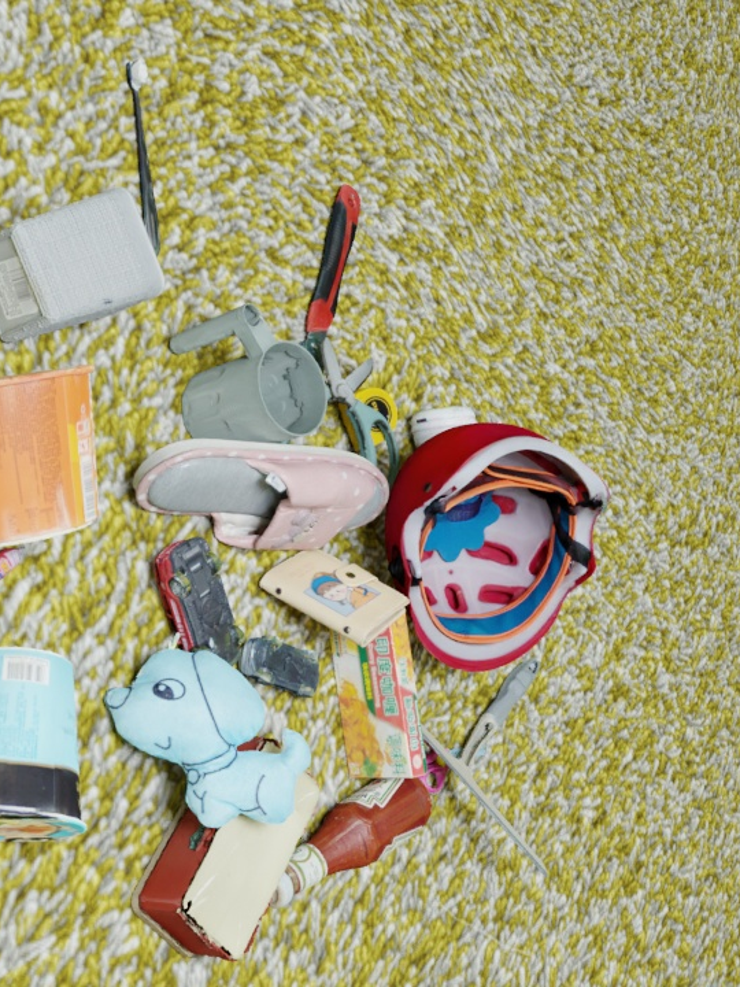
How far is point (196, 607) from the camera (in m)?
1.028
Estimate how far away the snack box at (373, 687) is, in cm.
117.1
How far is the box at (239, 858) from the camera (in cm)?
101.8
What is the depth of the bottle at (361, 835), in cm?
112.4
